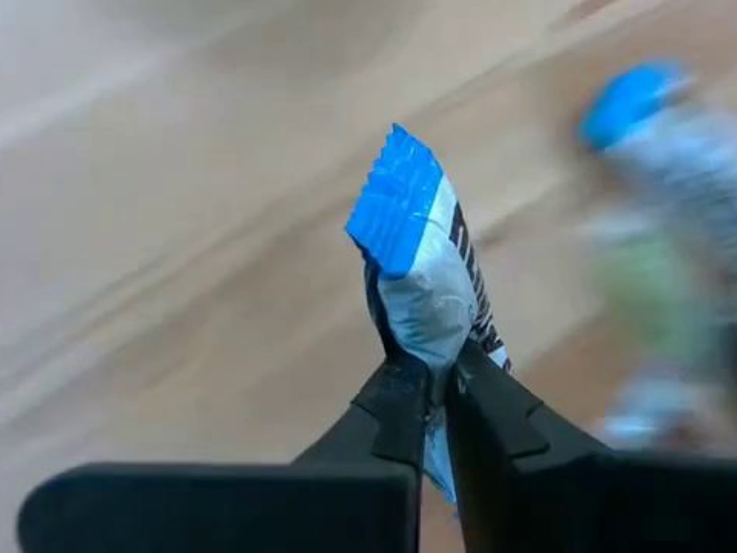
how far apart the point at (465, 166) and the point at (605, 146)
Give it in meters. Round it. 0.05 m
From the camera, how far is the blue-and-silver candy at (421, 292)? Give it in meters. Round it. 0.09 m
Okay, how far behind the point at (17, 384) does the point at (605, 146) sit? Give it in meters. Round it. 0.03 m
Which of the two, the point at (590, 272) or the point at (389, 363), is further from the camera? the point at (590, 272)
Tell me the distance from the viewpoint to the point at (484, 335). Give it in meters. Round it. 0.11 m
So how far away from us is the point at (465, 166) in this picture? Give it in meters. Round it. 0.16 m
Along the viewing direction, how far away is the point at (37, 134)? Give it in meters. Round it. 0.14 m
